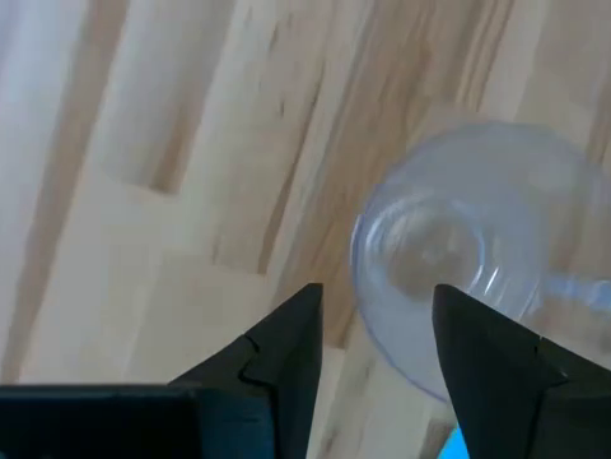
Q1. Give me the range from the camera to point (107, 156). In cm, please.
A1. roughly 18.7 centimetres

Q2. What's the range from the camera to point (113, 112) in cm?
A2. roughly 18.7 centimetres

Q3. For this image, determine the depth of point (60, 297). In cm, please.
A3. roughly 18.8 centimetres

